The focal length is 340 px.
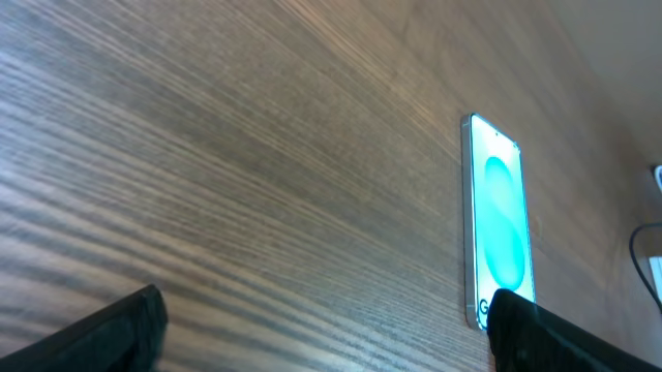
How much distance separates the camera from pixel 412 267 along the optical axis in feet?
0.575

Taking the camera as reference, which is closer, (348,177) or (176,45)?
(176,45)

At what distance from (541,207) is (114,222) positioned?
1.060ft

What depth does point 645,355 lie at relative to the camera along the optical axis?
382 mm

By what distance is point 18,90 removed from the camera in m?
0.093

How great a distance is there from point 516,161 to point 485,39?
128mm

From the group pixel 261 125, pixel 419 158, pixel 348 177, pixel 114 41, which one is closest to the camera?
pixel 114 41

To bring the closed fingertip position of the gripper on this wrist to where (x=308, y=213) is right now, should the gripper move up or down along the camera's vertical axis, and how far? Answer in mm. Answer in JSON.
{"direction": "up", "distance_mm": 22}

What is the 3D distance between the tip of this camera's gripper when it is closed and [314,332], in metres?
0.045

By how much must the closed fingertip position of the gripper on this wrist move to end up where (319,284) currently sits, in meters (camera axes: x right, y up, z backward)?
(-0.004, -0.007, -0.043)

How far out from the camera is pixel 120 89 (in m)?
0.109

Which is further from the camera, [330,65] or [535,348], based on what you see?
[330,65]

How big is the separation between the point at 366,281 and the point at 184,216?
0.278 ft

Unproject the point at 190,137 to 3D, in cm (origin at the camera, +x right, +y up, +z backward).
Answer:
(-5.0, 1.8, -12.0)

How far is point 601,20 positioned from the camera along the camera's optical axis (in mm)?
481

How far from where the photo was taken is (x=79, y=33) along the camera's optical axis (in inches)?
4.15

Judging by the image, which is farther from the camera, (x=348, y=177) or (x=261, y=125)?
(x=348, y=177)

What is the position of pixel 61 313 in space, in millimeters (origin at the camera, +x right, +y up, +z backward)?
(-72, -34, -88)

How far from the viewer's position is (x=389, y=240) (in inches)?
6.68

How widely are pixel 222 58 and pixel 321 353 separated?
0.125 m

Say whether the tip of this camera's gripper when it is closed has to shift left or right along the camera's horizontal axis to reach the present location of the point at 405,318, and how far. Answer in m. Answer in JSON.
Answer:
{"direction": "right", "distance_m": 0.038}

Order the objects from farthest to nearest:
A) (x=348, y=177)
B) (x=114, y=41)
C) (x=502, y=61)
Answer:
(x=502, y=61) → (x=348, y=177) → (x=114, y=41)

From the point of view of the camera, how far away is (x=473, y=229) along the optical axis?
0.686 feet

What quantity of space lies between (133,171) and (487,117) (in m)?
0.260

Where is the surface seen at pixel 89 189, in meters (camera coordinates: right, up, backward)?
(-0.071, -0.001, -0.098)

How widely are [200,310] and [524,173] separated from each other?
0.941 feet

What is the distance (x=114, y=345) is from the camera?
73 millimetres
